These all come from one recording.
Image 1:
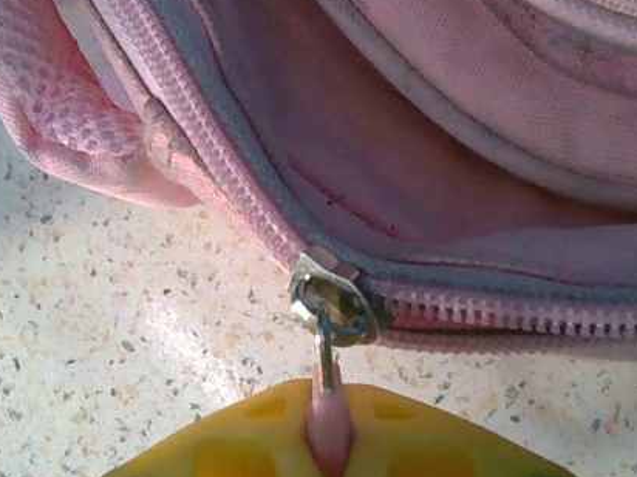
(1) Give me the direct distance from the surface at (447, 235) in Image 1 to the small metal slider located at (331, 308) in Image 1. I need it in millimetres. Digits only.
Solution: 32
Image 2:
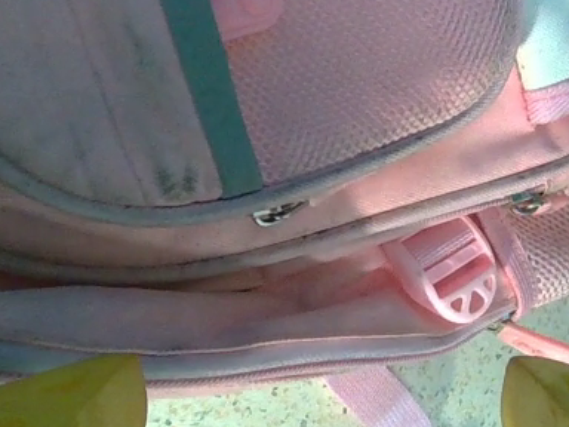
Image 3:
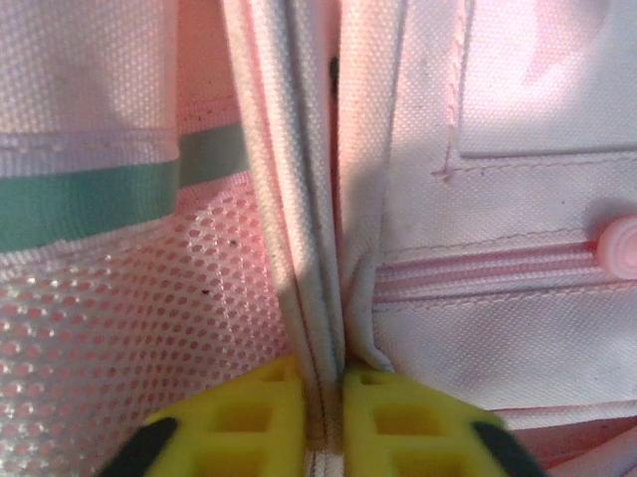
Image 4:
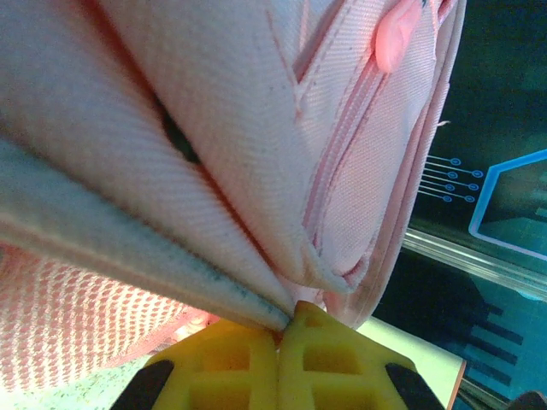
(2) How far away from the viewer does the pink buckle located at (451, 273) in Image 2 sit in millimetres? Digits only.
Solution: 185
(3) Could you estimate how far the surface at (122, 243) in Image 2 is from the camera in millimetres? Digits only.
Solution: 138
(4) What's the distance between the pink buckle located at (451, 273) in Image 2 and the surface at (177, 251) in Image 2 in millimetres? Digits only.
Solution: 90
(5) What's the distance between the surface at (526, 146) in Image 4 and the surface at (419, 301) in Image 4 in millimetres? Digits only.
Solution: 406
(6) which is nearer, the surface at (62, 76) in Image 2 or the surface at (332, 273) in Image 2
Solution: surface at (62, 76) in Image 2
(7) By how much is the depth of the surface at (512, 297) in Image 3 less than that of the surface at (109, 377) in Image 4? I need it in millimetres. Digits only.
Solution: 117
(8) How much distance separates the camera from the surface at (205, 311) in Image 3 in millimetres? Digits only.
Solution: 82
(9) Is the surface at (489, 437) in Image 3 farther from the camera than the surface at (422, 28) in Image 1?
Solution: No
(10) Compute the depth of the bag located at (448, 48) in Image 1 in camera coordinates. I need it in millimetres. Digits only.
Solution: 97
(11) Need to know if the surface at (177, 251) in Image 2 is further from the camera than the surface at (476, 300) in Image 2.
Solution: No
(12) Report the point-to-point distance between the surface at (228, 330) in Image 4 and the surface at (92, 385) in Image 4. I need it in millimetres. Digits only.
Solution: 180
